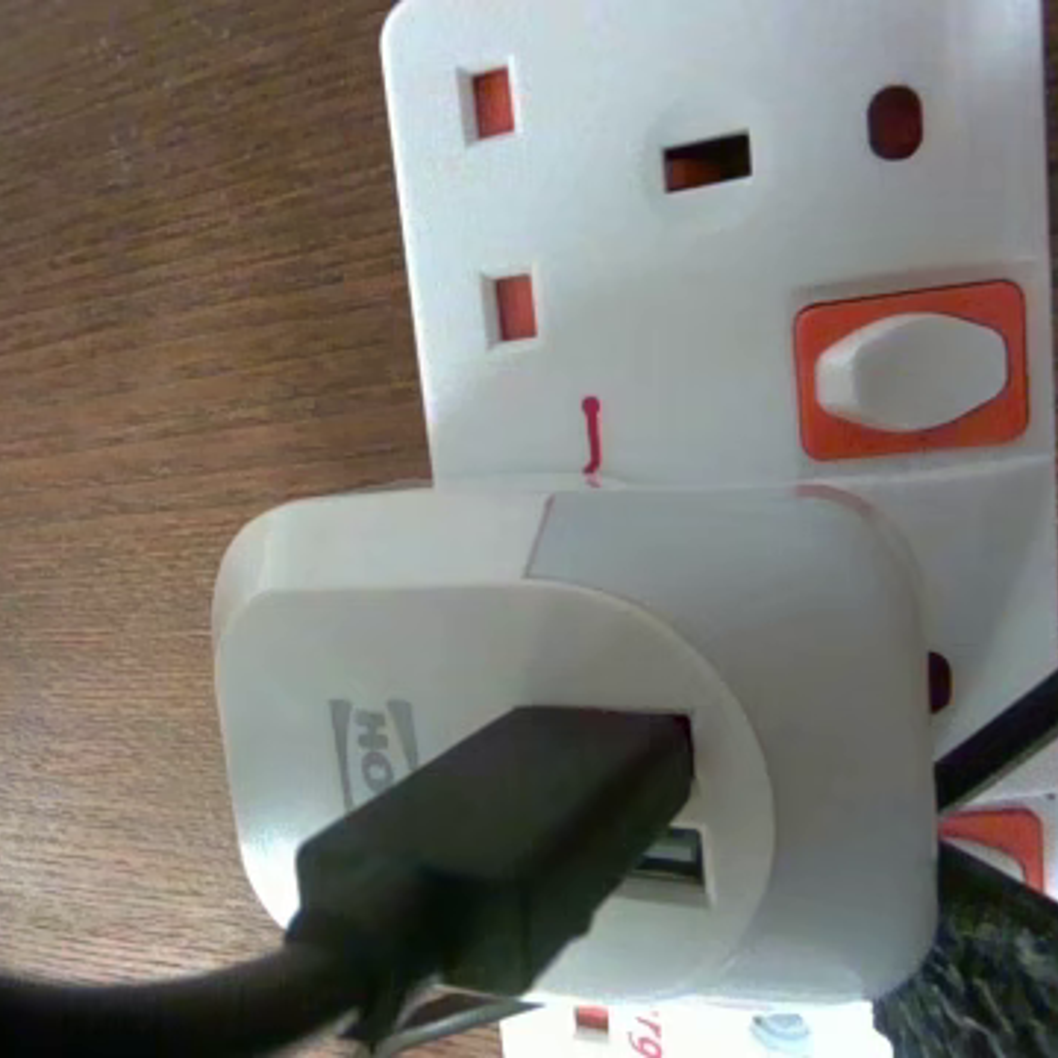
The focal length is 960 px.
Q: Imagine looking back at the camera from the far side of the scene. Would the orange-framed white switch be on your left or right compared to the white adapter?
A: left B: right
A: A: left
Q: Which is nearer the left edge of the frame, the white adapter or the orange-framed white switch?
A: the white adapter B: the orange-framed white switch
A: A: the white adapter
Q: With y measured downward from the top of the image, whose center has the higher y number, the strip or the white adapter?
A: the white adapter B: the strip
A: A: the white adapter
